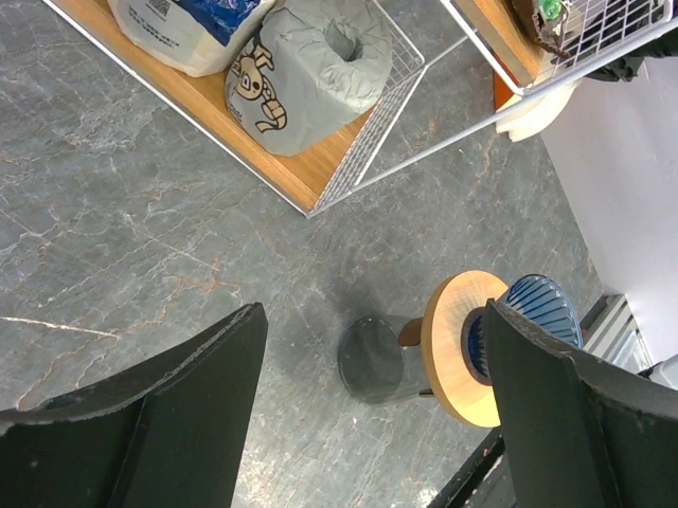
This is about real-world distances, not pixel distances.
point-to-point distance the spot at pixel x=571, y=220–the spot at pixel x=227, y=59: 61.9cm
point-to-point distance the spot at pixel x=327, y=429–the spot at pixel x=159, y=67: 34.3cm
point-to-point distance the spot at pixel x=280, y=181–the spot at pixel x=109, y=258: 15.8cm
range to the spot at pixel x=227, y=59: 39.2cm
the spot at pixel x=109, y=258 compared to the spot at pixel x=280, y=181, nearer: The spot at pixel x=109, y=258
depth at the spot at pixel x=571, y=220: 75.2cm
the spot at pixel x=327, y=429 camera range: 41.5cm
